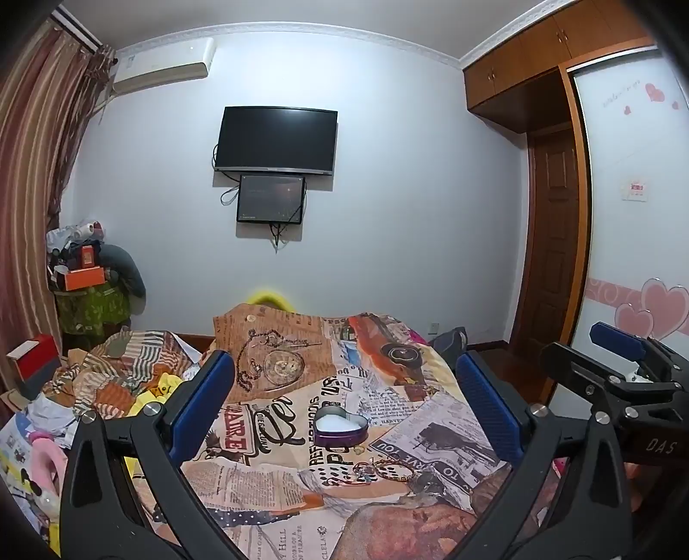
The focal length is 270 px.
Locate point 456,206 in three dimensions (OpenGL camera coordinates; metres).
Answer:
(0.817, 0.520, -1.783)

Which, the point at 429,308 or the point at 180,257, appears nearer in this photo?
the point at 180,257

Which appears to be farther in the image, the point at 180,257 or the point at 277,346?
the point at 180,257

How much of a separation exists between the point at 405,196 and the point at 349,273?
2.116 ft

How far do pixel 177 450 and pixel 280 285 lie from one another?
1610 millimetres

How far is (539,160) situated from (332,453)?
8.037 ft

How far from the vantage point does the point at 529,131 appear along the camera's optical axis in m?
1.648

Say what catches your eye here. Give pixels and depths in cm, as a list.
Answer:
- heart-shaped tin [340,427]: 41.4 cm
- dark TV [276,141]: 139.2 cm
- bed cover [276,478]: 28.8 cm

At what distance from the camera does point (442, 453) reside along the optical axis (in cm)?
33.7

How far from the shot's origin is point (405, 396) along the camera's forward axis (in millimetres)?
549

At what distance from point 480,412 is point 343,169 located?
1.662 m

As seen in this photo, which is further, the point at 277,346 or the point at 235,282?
the point at 235,282

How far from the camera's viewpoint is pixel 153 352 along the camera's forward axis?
0.863 m

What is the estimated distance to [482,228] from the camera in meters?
1.865

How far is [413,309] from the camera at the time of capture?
1.862 meters

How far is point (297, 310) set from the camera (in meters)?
1.678

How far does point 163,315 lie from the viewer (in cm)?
147.6

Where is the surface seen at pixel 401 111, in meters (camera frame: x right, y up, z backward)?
(0.400, 1.164, -1.575)
